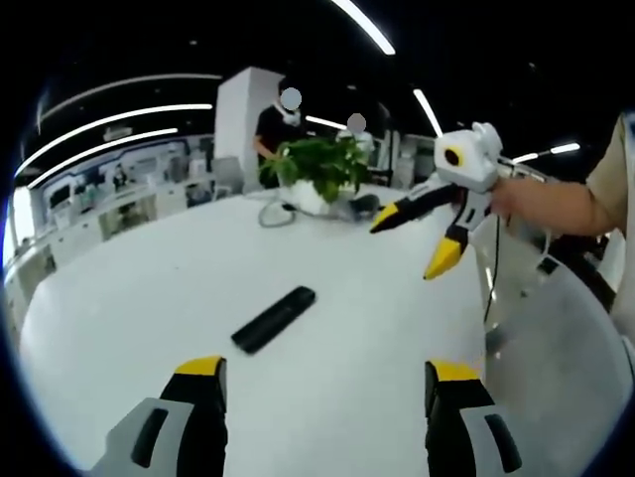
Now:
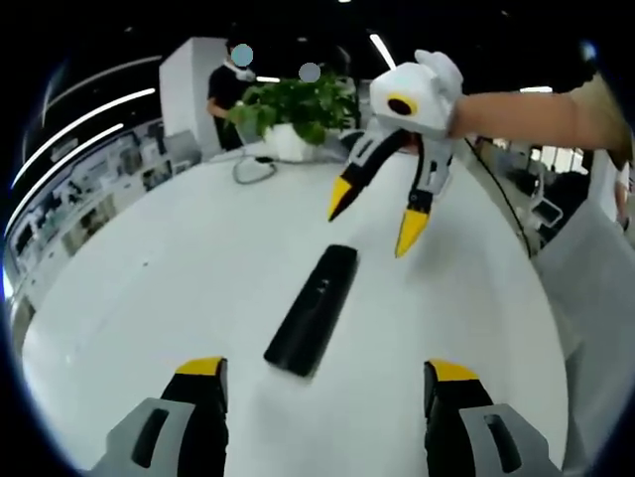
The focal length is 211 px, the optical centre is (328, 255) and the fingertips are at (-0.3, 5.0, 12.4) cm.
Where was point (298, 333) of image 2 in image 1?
[257, 330]
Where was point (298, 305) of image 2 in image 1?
[265, 315]
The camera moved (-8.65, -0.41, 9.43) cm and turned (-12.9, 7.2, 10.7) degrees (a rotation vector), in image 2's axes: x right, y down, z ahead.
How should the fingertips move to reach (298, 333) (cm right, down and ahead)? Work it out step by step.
Same point in image 1: (257, 330)
Lens distortion: too large to triangulate
Depth by eye ≈ 16.3 cm
Right of the camera ≈ -2.4 cm
Down from the camera ≈ 6.3 cm
From the fingertips = (right, down, depth) - fingertips = (-2.4, 6.3, 16.3) - (-0.3, 5.0, 12.4) = (-2.1, 1.3, 3.9) cm
If I closed now, would that point be between the fingertips? no
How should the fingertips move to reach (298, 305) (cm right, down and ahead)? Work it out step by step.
Same point in image 1: (265, 315)
Lens distortion: too large to triangulate
Depth by eye ≈ 18.5 cm
Right of the camera = (x - centre x) × depth / focal length = (298 - 328) × 18.5 / 211 = -2.6 cm
Down from the camera = (y - centre y) × depth / focal length = (305 - 255) × 18.5 / 211 = 4.4 cm
From the fingertips = (right, down, depth) - fingertips = (-2.6, 4.4, 18.5) - (-0.3, 5.0, 12.4) = (-2.3, -0.6, 6.1) cm
If I closed now, would that point be between the fingertips? no
